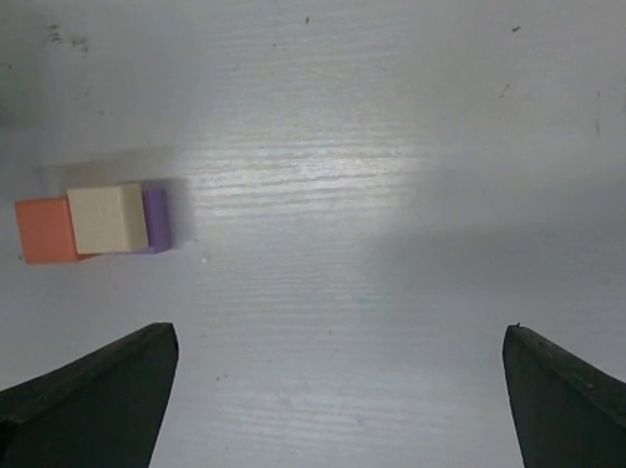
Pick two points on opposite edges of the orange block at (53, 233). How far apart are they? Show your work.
Physical size ~ 2.9 cm
Endpoints: (46, 199), (59, 262)
Apparent size = sqrt((59 - 46)**2 + (262 - 199)**2) = 64 px
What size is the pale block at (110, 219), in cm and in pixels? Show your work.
Physical size ~ 3.3 cm
Endpoints: (72, 223), (145, 216)
Apparent size = sqrt((145 - 72)**2 + (223 - 216)**2) = 73 px
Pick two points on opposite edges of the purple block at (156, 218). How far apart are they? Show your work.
Physical size ~ 3.0 cm
Endpoints: (156, 187), (156, 252)
Apparent size = 252 - 187 = 65 px
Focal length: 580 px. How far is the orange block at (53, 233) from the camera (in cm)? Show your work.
Distance = focal length * physical size / apparent size = 580 * 2.9 / 64 = 26.3 cm
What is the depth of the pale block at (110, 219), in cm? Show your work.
Distance = focal length * physical size / apparent size = 580 * 3.3 / 73 = 26.2 cm
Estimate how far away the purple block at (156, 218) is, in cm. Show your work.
Distance = focal length * physical size / apparent size = 580 * 3.0 / 65 = 26.8 cm
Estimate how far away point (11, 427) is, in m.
0.082
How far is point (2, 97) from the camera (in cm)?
28.7
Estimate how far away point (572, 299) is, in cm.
24.1
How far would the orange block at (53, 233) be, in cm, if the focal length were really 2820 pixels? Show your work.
Distance = focal length * physical size / apparent size = 2820 * 2.9 / 64 = 127.8 cm
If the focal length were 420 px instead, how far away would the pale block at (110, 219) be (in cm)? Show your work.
Distance = focal length * physical size / apparent size = 420 * 3.3 / 73 = 19.0 cm
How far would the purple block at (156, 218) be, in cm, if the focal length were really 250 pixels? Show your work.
Distance = focal length * physical size / apparent size = 250 * 3.0 / 65 = 11.5 cm
